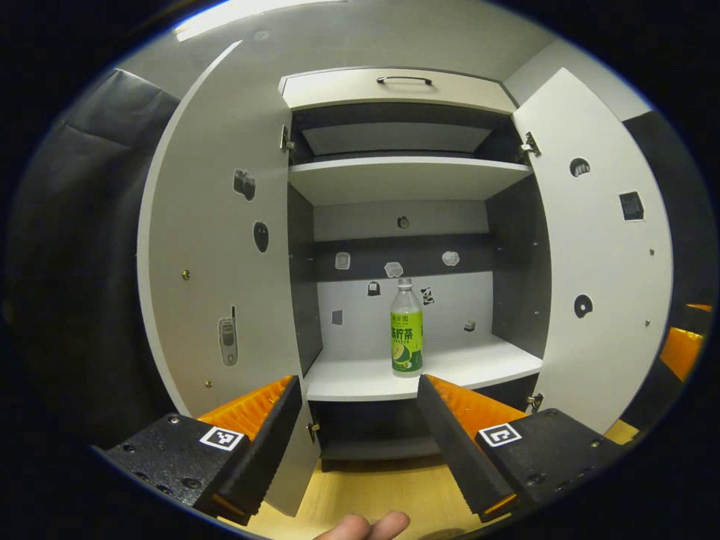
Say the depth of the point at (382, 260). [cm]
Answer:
61.7 centimetres
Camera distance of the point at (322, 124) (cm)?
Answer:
44.5 centimetres
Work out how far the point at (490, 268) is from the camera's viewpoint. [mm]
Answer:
604 millimetres
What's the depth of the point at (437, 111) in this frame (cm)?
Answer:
39.0 centimetres
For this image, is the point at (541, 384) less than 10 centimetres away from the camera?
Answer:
No
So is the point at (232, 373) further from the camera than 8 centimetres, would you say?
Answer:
Yes
